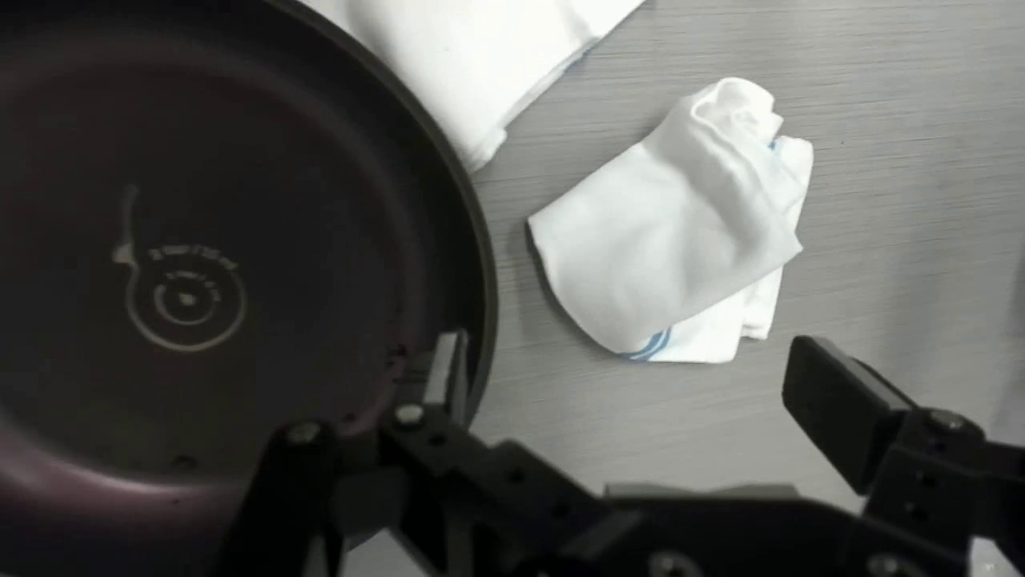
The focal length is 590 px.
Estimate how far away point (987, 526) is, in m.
0.116
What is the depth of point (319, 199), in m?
0.308
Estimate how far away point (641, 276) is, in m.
0.364
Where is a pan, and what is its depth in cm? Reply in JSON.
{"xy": [239, 177], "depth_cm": 29.7}
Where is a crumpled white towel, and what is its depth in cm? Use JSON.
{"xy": [665, 233], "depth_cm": 36.3}
